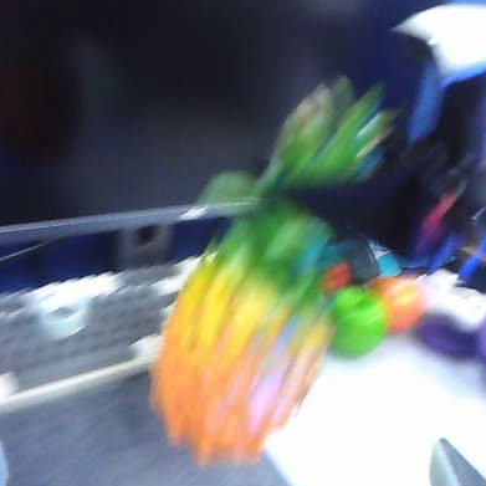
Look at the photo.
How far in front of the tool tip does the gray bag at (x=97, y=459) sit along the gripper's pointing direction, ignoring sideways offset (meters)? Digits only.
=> 0.251
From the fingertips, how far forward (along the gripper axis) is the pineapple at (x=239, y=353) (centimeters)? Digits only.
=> 17.2
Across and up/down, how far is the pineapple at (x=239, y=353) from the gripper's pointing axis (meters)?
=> left: 0.008 and down: 0.138
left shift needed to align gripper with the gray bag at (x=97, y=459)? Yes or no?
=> yes
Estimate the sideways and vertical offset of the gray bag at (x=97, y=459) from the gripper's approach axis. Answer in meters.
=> left: 0.135 and down: 0.327
